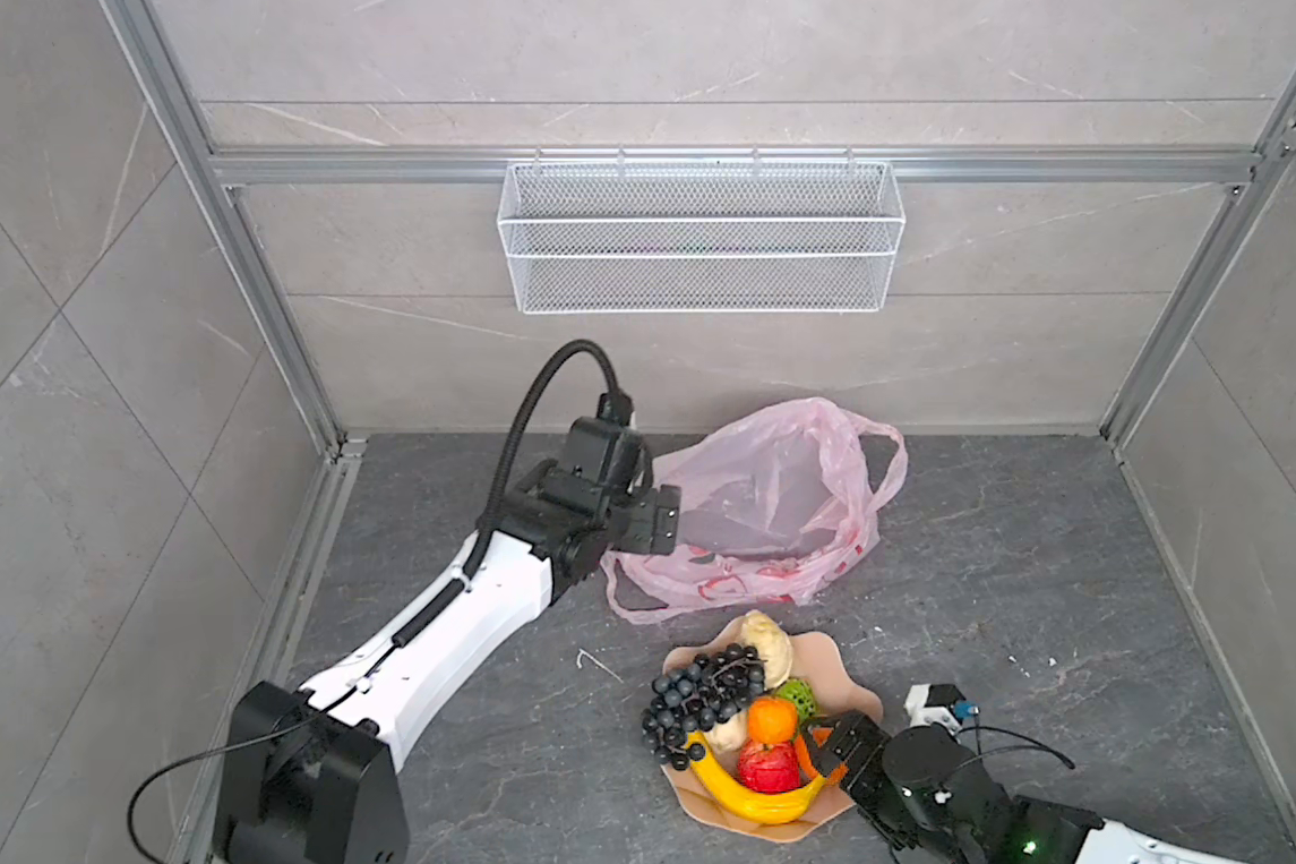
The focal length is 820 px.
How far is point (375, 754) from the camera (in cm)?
44.3
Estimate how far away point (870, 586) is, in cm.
106.2
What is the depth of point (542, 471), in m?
0.673
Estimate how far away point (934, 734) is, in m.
0.654
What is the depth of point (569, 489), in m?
0.651
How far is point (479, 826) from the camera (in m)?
0.868
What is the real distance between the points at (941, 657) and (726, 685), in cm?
31.3
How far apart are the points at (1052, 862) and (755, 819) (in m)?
0.301
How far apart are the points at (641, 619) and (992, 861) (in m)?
0.499
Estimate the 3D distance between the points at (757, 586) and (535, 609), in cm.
38.4
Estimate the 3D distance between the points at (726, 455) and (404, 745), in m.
0.616
